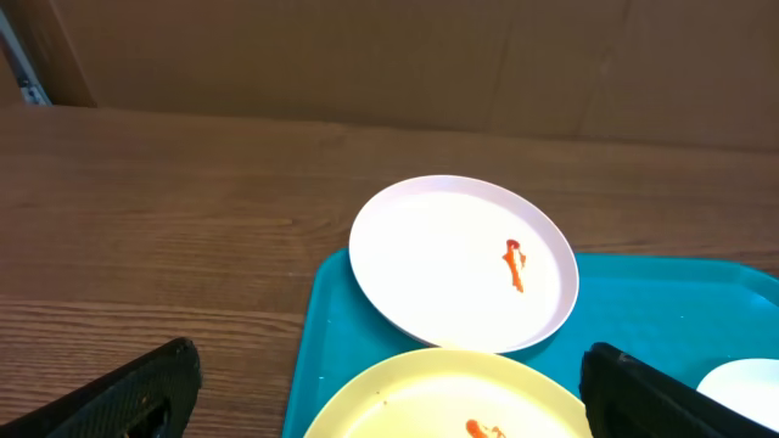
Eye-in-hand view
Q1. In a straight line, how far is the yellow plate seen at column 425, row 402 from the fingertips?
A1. 17.1 cm

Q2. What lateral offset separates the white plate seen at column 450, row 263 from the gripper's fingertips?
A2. right: 5.1 cm

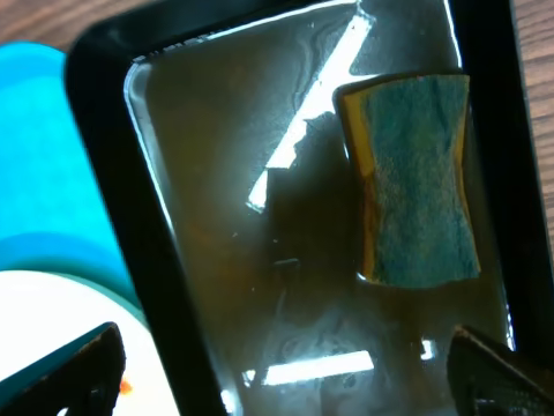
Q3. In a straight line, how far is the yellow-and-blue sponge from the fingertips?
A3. 10.4 cm

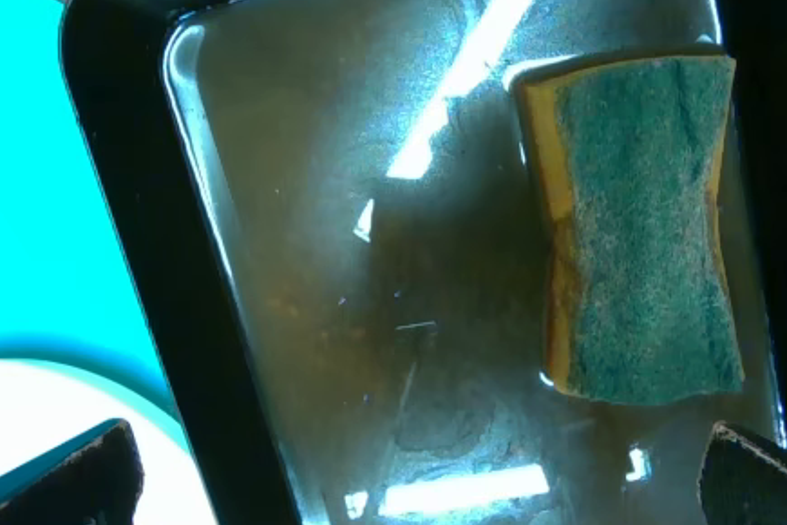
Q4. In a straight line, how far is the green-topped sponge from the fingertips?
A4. 9.5 cm

